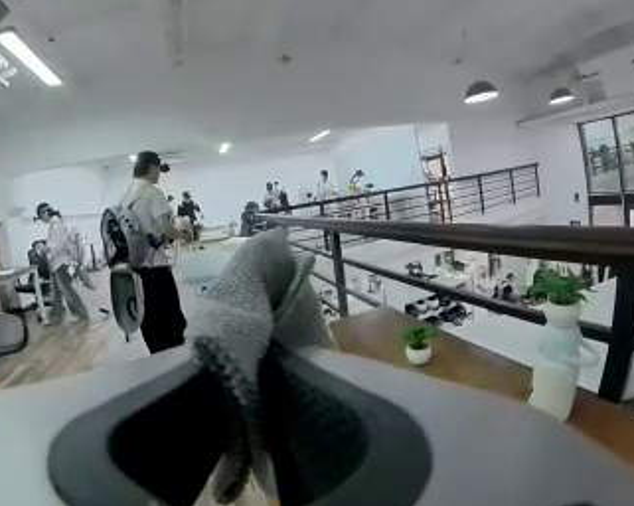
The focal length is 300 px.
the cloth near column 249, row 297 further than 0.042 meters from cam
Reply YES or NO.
YES.
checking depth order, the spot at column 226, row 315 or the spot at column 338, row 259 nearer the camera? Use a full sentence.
The nearer to the camera, of the spot at column 226, row 315 and the spot at column 338, row 259, is the spot at column 226, row 315.
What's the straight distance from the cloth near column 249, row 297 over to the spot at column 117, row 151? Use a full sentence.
Going straight from the cloth near column 249, row 297 to the spot at column 117, row 151 covers 4.22 meters.
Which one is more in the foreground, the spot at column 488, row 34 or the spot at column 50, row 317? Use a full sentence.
In the depth comparison of the spot at column 488, row 34 and the spot at column 50, row 317, the closer one is the spot at column 50, row 317.
